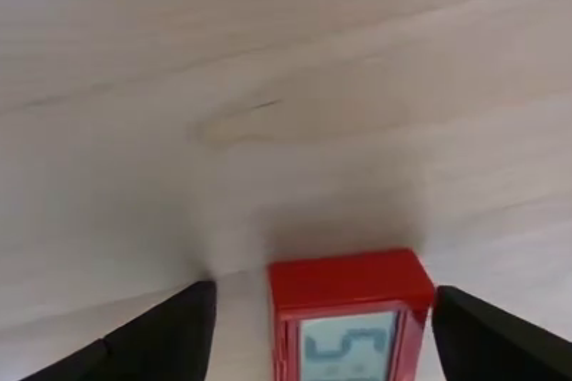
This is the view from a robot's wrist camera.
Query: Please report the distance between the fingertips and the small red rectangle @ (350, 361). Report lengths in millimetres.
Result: about 15 mm
